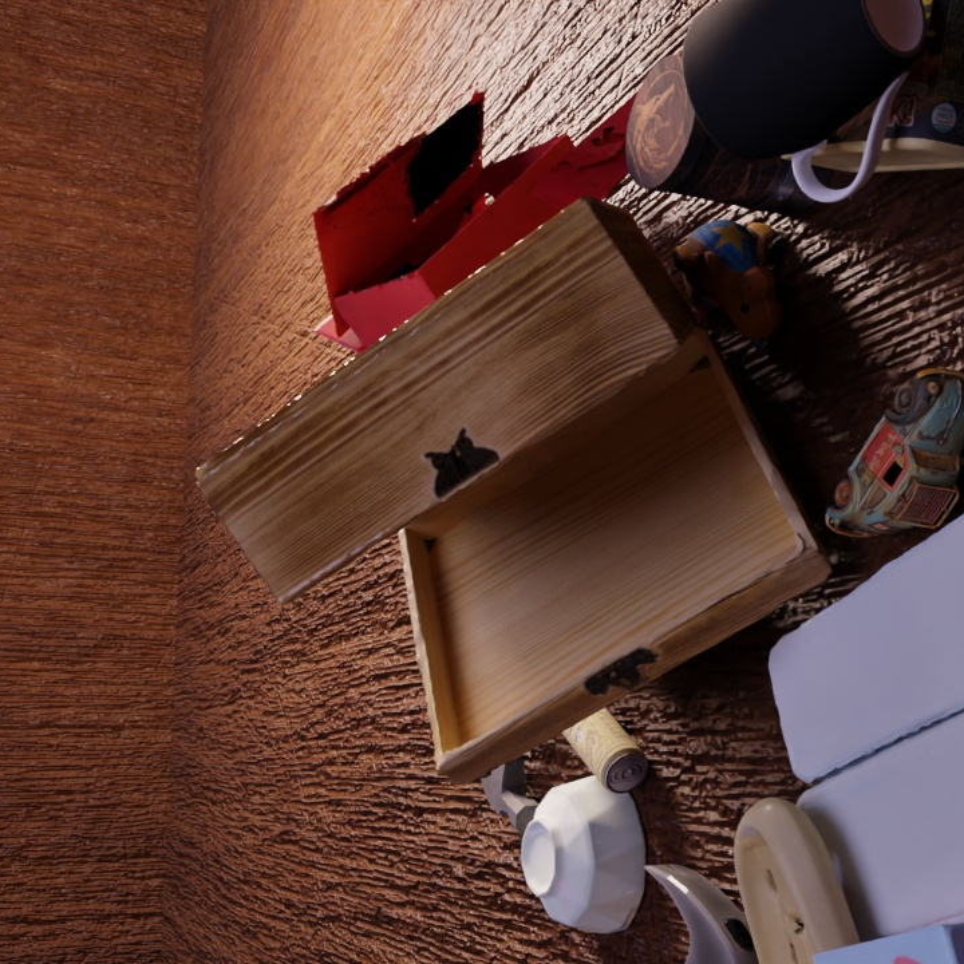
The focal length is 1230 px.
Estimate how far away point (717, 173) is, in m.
0.715
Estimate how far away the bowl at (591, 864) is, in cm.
92.0
